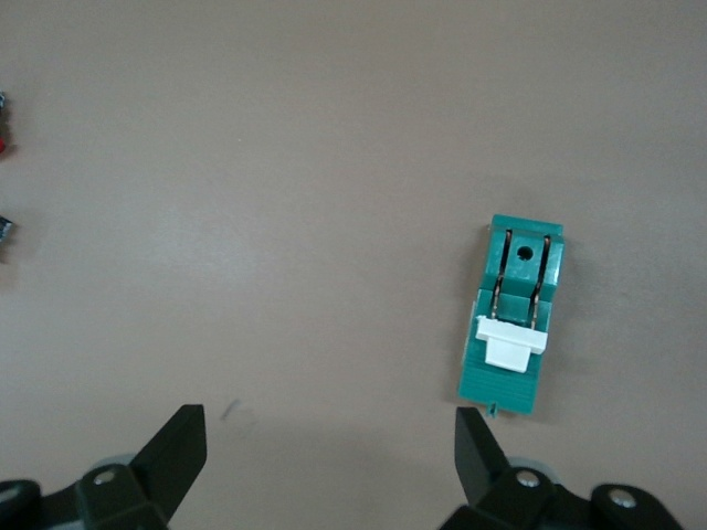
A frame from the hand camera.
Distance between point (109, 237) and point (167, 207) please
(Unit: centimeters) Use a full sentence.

Point (109, 237) and point (167, 207) sit about 6.0 cm from each other.

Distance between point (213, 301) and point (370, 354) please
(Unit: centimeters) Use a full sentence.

Point (213, 301) and point (370, 354) sit about 13.3 cm from each other.

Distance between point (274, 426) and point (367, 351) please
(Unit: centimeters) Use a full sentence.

Point (274, 426) and point (367, 351) sit about 8.7 cm from each other.

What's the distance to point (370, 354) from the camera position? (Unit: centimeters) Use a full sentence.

Point (370, 354) has a depth from the camera of 30.4 cm.

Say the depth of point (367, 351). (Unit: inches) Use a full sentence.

Measured from the camera, point (367, 351) is 12.0 in away.

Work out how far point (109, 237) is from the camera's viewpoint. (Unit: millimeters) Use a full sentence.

The camera sees point (109, 237) at a depth of 374 mm.

